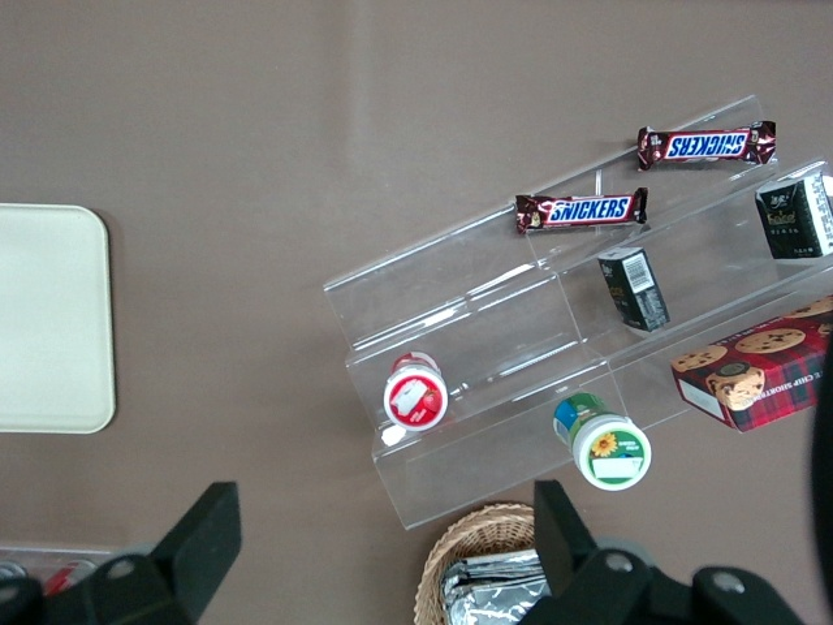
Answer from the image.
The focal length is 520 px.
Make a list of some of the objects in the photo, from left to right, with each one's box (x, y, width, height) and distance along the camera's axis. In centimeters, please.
1. white jar red label: [384, 353, 64, 78], 39.8 cm
2. wicker basket: [414, 504, 120, 121], 61.3 cm
3. silver foil packet: [440, 549, 109, 76], 54.0 cm
4. snickers candy bar: [515, 188, 133, 46], 53.8 cm
5. white jar green label: [553, 393, 98, 98], 34.2 cm
6. small black box: [597, 247, 73, 85], 45.6 cm

